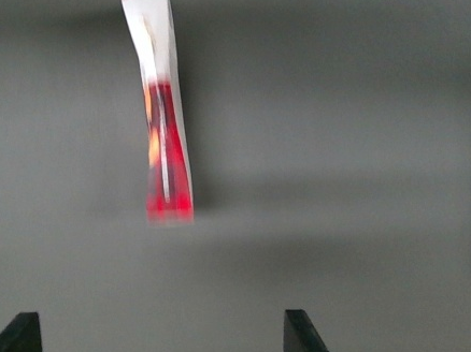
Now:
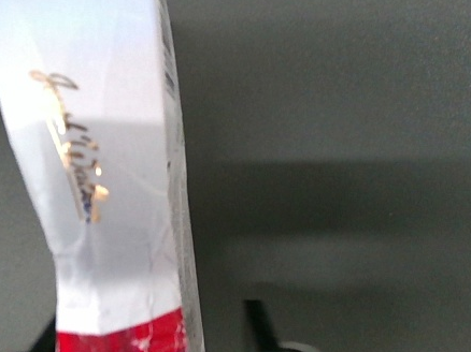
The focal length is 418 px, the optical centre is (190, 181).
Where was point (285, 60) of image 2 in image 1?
[215, 12]
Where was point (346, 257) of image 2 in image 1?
[241, 96]
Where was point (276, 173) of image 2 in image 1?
[212, 61]
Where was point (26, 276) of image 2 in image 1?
[106, 108]
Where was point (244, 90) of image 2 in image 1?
[198, 25]
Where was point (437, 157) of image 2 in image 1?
[278, 53]
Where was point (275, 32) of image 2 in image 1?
[211, 0]
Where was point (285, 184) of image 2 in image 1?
[216, 65]
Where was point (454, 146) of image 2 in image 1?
[285, 48]
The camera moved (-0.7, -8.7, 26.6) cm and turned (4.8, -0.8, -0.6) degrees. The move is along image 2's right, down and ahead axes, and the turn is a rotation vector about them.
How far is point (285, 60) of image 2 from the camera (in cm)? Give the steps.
Match in image 1: (215, 12)
Lens distortion: small
Corrected for the turn = (215, 12) rotated by (-4.8, 0.8, 0.6) degrees = (222, 52)
Parallax in x = 222 - 285 = -63 px
Pixels from centre = 222 - 190 = 32 px
Depth = (focal length * move right - pixels from centre * move ahead) / parallax = (418 * (-0.7) - 32 * 26.6) / (-63) = (-292.6 - 851.2) / (-63) = -1143.8 / (-63) = 18.2 cm
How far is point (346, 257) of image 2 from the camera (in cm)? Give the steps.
Match in image 1: (241, 96)
Lens distortion: small
Corrected for the turn = (241, 96) rotated by (-4.8, 0.8, 0.6) degrees = (247, 132)
Parallax in y = 132 - 257 = -125 px
Pixels from centre = 132 - 181 = -49 px
Depth = (focal length * move down - pixels from centre * move ahead) / parallax = (418 * (-8.7) - (-49) * 26.6) / (-125) = (-3636.6 - (-1303.4)) / (-125) = -2333.2 / (-125) = 18.7 cm
